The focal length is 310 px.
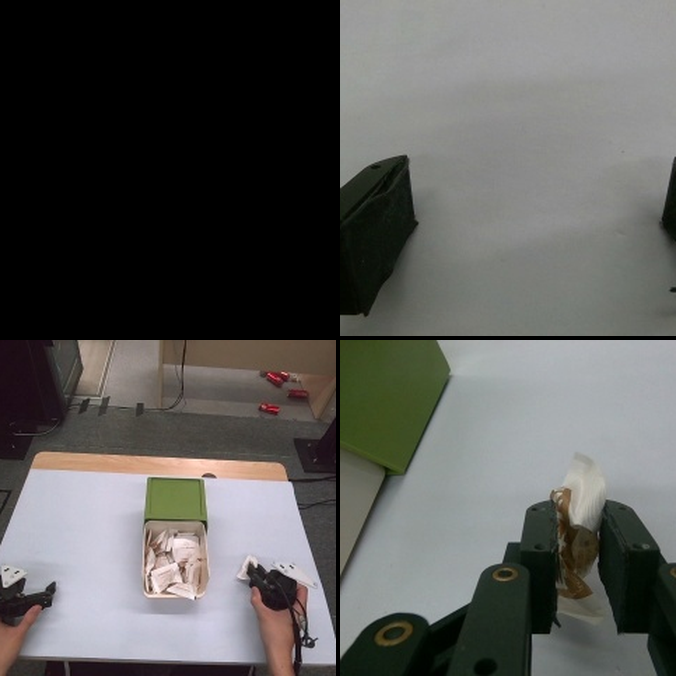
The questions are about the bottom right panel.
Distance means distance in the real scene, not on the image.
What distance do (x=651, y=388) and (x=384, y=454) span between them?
0.17 meters

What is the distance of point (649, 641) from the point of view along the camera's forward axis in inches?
2.83

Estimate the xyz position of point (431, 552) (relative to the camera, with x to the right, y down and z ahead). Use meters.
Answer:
(-0.039, 0.023, 0.164)

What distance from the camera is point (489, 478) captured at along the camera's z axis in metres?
0.18

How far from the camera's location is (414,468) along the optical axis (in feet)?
0.69

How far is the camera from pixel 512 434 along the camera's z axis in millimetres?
202

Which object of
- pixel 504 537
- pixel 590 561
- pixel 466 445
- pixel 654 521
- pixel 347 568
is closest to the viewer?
pixel 590 561

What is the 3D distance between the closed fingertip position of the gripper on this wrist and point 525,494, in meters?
0.06

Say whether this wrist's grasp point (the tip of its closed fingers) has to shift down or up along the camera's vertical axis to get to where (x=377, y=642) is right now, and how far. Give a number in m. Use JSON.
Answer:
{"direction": "down", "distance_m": 0.018}

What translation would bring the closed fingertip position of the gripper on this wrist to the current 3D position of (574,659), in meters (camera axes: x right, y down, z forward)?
(0.000, 0.051, 0.002)

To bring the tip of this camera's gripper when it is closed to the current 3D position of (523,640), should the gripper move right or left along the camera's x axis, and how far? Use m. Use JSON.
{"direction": "left", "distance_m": 0.022}

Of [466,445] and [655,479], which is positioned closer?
[655,479]

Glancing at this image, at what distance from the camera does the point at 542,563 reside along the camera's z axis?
0.244 feet

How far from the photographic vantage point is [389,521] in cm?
18.7

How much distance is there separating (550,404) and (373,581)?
0.15 m

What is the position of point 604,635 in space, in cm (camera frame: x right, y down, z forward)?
(3.7, 4.9, 11.2)

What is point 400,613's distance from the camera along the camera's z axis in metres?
0.07

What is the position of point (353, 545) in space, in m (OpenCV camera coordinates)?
(-0.082, 0.020, 0.178)

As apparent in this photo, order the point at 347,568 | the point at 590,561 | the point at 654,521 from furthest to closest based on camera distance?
1. the point at 347,568
2. the point at 654,521
3. the point at 590,561

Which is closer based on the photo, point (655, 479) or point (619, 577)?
point (619, 577)

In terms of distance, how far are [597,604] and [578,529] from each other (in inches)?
1.04

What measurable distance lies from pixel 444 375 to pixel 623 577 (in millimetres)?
240

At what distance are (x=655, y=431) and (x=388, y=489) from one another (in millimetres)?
168

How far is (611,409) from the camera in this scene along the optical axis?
18.9cm

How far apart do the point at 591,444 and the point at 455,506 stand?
87 mm

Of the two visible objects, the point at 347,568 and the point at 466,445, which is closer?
the point at 347,568

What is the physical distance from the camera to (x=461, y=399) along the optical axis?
24.6 cm
